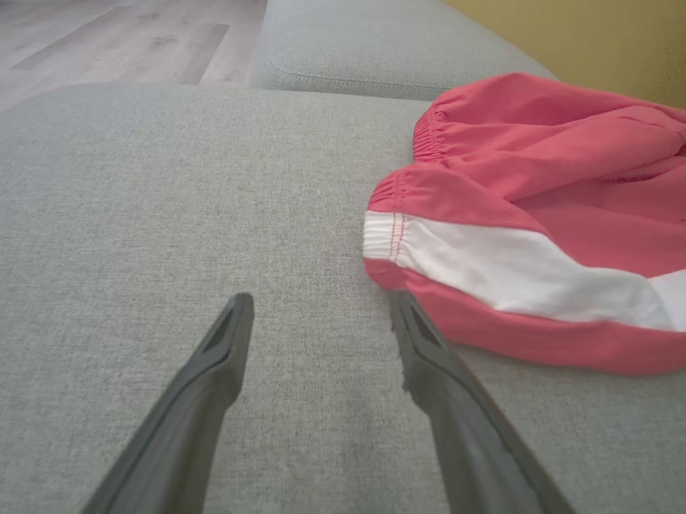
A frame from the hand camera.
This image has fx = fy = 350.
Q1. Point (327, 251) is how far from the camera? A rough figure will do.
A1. 18 centimeters

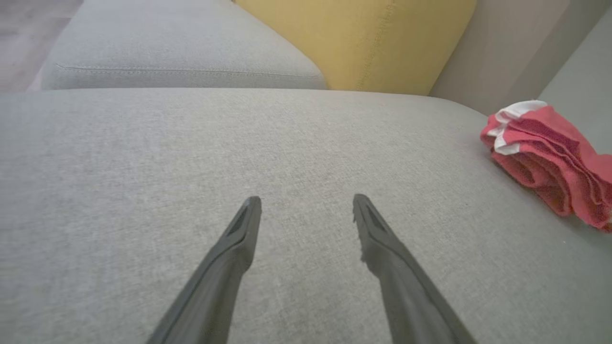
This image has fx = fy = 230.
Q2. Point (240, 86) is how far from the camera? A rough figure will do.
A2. 47 centimeters

